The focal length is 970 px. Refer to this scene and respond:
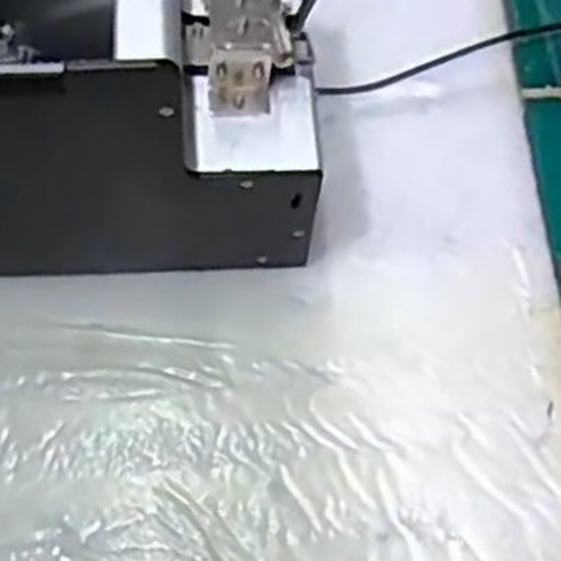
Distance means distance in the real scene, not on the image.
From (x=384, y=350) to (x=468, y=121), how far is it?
0.447 ft

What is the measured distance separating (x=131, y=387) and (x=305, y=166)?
12.1 centimetres

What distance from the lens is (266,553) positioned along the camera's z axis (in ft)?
1.264

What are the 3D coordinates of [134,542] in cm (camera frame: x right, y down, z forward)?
(-5.9, 10.6, 38.4)

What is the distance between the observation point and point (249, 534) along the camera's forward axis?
38.8cm

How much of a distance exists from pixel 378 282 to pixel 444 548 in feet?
0.402

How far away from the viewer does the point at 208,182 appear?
390mm

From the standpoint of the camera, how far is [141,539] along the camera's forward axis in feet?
1.262

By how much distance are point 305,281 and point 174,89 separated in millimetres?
137

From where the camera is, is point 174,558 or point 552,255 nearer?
point 174,558

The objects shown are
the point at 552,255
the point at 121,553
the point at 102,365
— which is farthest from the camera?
the point at 552,255

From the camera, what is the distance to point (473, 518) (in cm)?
40.0

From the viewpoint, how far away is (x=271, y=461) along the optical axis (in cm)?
40.5

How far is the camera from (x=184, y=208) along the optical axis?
406 mm

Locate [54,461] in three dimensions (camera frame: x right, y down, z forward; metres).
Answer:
(-0.095, 0.076, 0.398)

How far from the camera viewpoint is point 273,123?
15.79 inches

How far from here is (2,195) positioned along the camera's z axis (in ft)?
1.274

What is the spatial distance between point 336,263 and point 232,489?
117 mm

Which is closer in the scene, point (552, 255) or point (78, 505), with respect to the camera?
point (78, 505)

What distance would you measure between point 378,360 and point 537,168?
0.445ft

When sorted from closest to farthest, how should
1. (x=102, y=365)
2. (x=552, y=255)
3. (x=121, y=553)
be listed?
(x=121, y=553) → (x=102, y=365) → (x=552, y=255)

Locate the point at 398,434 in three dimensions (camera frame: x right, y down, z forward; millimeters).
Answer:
(50, 66, 415)
